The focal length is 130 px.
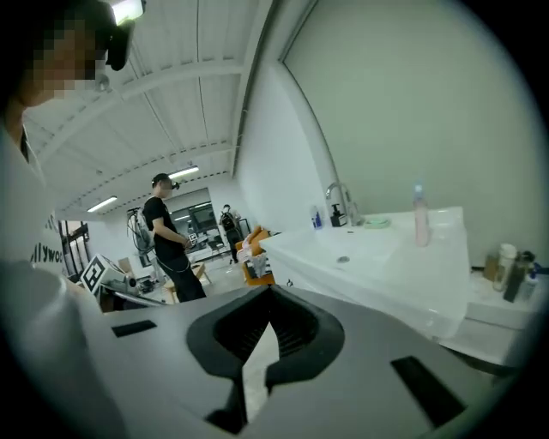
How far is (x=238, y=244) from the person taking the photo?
2.763m

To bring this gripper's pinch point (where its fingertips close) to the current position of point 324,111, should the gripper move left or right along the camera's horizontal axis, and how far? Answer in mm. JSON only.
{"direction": "right", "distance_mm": 412}

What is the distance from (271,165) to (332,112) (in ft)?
3.116

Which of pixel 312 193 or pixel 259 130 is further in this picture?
pixel 259 130

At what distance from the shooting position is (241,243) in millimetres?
2806

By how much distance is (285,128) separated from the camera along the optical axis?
3.467ft

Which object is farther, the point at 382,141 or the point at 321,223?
the point at 321,223

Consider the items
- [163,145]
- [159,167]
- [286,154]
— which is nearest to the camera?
[286,154]

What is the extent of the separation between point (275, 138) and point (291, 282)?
1.382m

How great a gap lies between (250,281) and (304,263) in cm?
108.7

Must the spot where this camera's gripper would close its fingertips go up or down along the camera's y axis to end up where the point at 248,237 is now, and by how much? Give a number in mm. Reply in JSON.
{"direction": "down", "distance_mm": 262}

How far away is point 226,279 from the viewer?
2216mm

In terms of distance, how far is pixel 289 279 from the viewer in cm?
69.6

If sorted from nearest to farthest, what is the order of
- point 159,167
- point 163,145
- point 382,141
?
point 382,141, point 163,145, point 159,167

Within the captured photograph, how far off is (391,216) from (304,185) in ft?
2.413

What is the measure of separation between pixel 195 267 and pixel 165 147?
2472 millimetres

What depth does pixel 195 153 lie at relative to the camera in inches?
98.24

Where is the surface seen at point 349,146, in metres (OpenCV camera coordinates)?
(0.531, -0.524, 0.745)

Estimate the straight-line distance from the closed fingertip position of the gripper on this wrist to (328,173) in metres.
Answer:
1.027

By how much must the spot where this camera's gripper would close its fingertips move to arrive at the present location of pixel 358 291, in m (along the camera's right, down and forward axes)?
(0.181, 0.090, 0.110)

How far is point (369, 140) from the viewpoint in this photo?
1.993 feet

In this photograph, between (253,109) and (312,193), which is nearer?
(312,193)

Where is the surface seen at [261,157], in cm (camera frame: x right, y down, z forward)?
(-17.2, -95.2, 178.9)

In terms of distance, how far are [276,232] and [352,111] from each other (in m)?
1.784

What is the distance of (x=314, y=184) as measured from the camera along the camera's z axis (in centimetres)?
97.0

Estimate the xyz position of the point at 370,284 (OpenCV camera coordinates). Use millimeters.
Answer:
(191, 123, 205)

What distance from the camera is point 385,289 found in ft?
0.567
